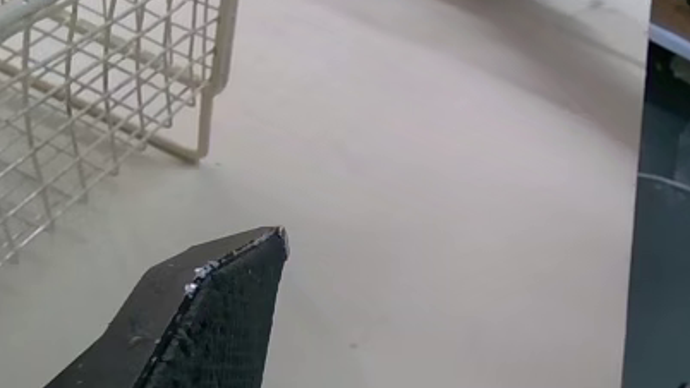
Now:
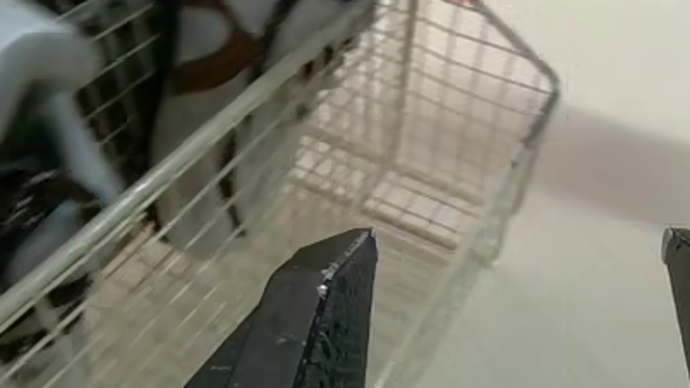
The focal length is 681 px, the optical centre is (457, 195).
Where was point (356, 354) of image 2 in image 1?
on the gripper
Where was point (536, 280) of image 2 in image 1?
[244, 185]
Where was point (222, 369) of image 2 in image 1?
on the gripper
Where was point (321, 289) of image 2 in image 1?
on the gripper
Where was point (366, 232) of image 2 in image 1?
on the gripper
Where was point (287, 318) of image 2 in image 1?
on the gripper
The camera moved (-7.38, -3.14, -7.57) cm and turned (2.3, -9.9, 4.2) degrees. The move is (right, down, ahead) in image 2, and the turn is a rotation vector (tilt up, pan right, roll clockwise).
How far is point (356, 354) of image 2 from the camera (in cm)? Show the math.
In image 1: it moves with the camera, so can't triangulate
Depth by eye ~ 8.2 cm
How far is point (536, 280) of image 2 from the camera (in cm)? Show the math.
In image 1: (244, 185)
Lens distortion: small
Corrected for the turn = (244, 185) rotated by (-2.3, 9.9, -4.2) degrees = (368, 223)
Shift in x = 368 - 536 = -168 px
Pixels from centre = 368 - 457 = -89 px
Depth = (focal length * move right - pixels from centre * move ahead) / shift = (681 * (-7.38) - (-89) * (-7.57)) / (-168) = (-5025.78 - 673.73) / (-168) = -5699.51 / (-168) = 33.9 cm
